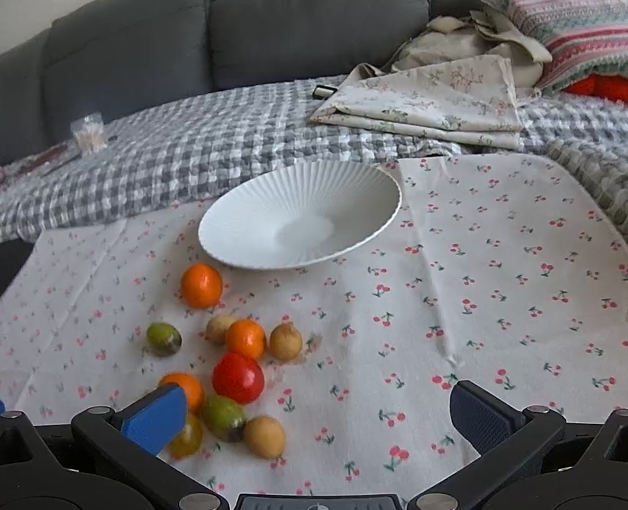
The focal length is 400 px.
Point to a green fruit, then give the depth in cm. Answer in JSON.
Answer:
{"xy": [164, 339], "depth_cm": 32.3}

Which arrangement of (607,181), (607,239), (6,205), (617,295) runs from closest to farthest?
(617,295)
(607,239)
(607,181)
(6,205)

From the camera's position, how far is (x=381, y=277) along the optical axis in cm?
36.8

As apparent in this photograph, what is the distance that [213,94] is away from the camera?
94.7 cm

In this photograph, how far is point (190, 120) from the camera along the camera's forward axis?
29.85 inches

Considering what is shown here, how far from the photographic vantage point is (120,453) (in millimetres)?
66

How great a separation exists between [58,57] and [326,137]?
1.05 metres

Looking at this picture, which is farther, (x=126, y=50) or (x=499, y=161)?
(x=126, y=50)

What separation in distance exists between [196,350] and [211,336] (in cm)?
2.0

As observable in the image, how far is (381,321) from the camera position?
0.32m

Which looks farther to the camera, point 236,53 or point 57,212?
point 236,53

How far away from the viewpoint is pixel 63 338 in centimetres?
38.0

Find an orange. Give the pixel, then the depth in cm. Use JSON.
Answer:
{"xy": [201, 286], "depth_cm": 36.0}

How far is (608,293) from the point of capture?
27.7 cm

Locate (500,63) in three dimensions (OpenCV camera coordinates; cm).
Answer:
(30.3, -32.3, 56.7)

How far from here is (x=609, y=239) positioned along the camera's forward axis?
1.022 ft

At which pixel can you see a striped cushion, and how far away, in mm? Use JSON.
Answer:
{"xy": [590, 38], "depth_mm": 493}

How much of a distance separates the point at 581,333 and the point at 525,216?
16.2cm

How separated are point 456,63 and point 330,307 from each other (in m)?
0.52

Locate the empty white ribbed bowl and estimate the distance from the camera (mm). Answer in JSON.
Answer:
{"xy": [300, 218], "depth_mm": 470}

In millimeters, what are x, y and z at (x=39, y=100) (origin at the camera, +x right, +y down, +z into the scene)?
(-884, -520, 1025)
